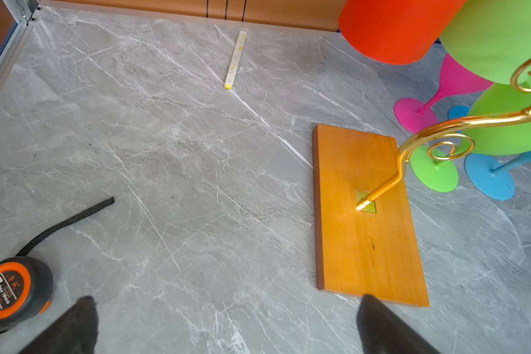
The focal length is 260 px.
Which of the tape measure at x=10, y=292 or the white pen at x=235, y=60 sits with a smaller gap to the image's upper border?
the white pen

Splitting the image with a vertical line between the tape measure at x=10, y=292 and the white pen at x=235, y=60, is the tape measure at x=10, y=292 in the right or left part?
left

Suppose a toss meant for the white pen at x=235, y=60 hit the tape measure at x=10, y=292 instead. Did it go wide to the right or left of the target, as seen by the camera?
left

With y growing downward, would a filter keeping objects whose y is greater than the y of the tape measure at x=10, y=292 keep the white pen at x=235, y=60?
no

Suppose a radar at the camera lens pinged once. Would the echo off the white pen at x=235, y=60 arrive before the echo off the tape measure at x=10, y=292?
no

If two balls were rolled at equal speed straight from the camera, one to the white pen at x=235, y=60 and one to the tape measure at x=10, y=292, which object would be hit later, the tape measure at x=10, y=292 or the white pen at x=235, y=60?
the white pen

